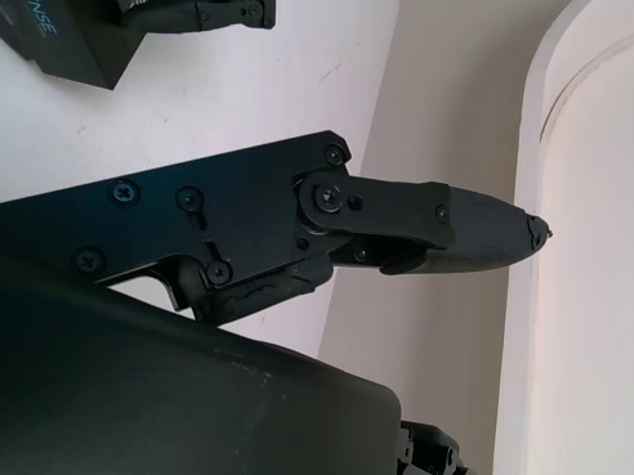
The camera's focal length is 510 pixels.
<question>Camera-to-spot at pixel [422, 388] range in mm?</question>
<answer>roughly 769 mm</answer>
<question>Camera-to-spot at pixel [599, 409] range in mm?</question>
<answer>roughly 664 mm</answer>
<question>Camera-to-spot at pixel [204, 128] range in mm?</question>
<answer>roughly 456 mm</answer>
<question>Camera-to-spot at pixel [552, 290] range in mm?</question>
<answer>roughly 774 mm</answer>
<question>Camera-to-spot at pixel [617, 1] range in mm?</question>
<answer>roughly 865 mm</answer>
